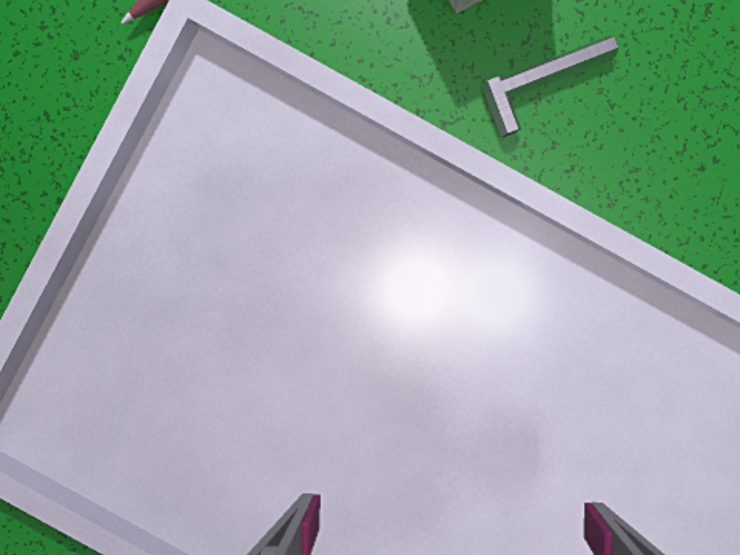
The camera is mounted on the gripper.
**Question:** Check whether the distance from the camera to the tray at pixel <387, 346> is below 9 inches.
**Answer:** Yes.

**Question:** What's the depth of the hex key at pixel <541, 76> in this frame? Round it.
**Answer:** 6 inches or so.

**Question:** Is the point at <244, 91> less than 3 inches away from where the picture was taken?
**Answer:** No.

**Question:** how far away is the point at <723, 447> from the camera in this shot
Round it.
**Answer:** The depth is 7 inches.

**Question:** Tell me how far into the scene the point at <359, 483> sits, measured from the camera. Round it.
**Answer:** It's roughly 7 inches from the lens.

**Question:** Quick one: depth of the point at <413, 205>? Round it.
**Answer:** 7 inches.

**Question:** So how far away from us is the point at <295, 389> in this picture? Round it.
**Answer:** Maybe 7 inches.

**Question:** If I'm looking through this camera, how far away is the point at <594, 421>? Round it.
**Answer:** That's 7 inches.

